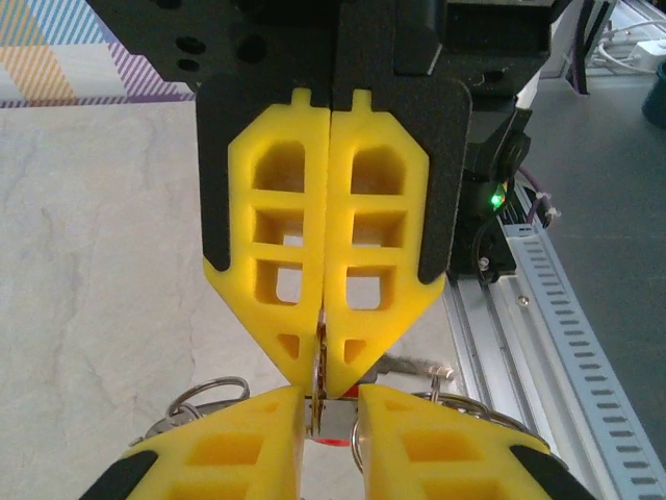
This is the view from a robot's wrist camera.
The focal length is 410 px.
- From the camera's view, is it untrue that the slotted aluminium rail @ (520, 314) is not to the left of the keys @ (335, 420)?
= no
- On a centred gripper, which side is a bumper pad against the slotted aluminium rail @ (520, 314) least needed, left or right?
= left
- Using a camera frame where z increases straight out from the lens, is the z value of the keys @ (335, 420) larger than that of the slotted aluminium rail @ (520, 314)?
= no
